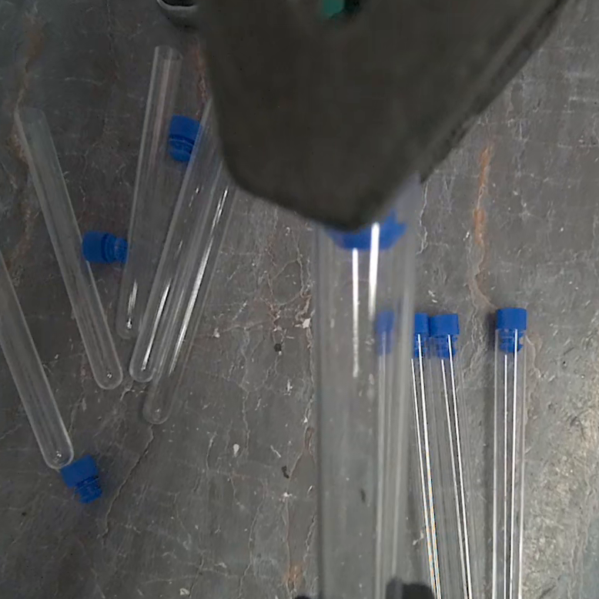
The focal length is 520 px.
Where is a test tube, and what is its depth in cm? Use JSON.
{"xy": [47, 180], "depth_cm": 28.5}
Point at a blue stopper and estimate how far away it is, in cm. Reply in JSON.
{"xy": [82, 475], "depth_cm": 25.6}
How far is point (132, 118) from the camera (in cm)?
28.9
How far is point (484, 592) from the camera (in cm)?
25.7
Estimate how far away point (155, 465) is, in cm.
26.8
